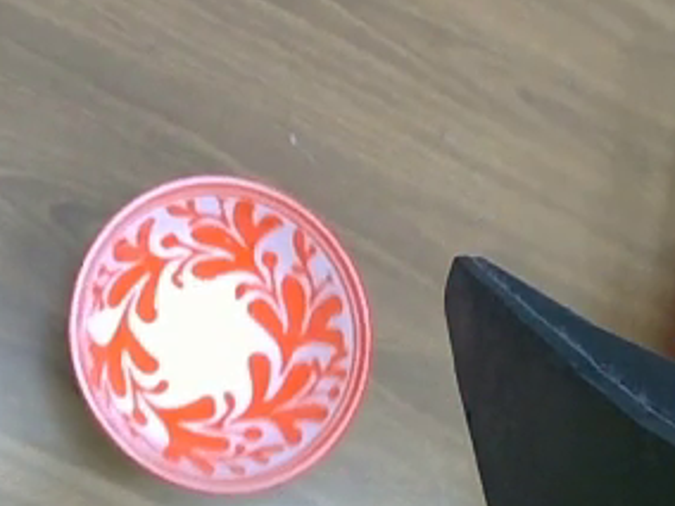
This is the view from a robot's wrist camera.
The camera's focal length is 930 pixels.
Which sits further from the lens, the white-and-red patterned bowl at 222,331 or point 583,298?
point 583,298
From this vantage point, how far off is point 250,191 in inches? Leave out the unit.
14.1
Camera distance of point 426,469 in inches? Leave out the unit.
16.7
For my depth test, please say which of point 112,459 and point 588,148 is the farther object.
point 588,148
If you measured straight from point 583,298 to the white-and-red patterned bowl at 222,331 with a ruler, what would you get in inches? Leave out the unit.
7.6
